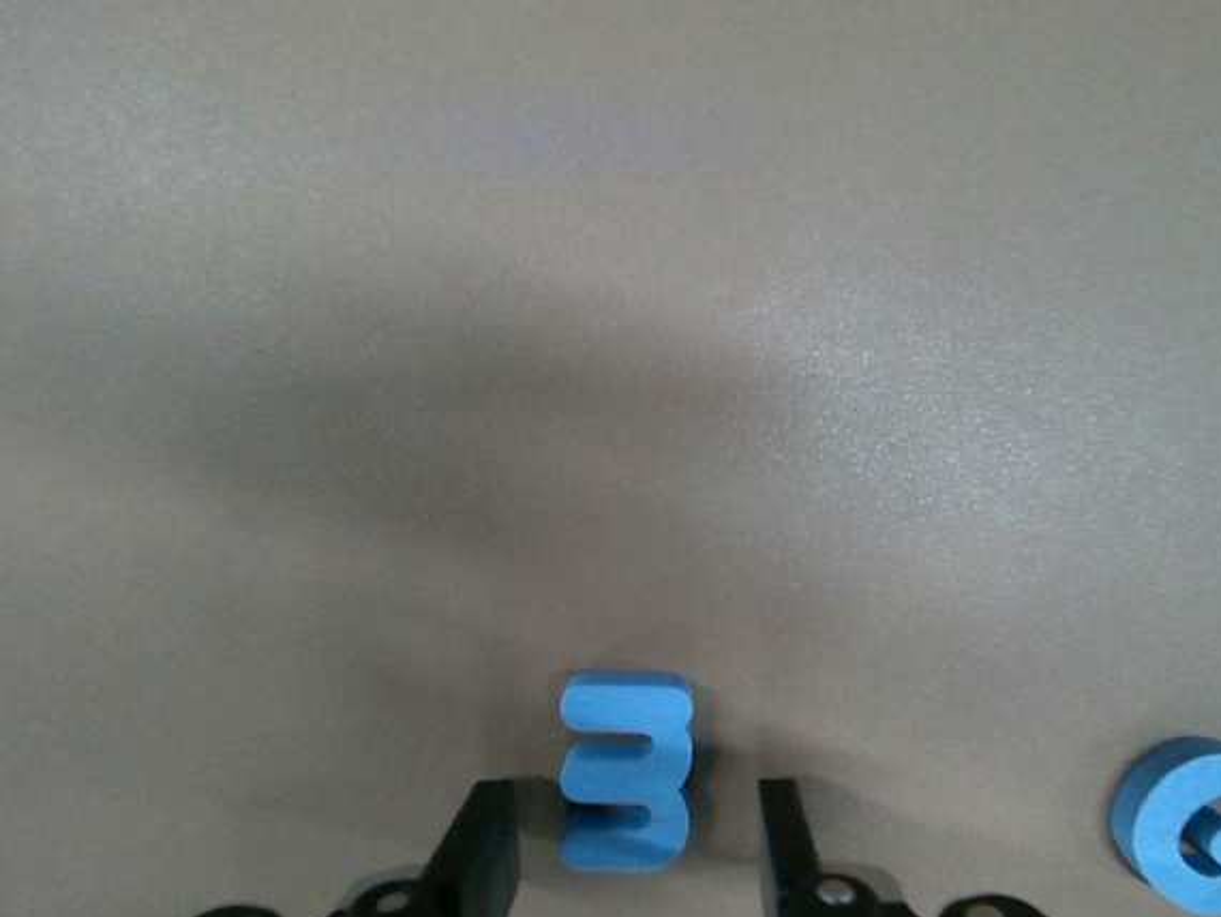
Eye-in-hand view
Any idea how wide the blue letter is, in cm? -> 2.4
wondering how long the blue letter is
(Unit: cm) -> 3.8
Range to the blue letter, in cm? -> 15.2
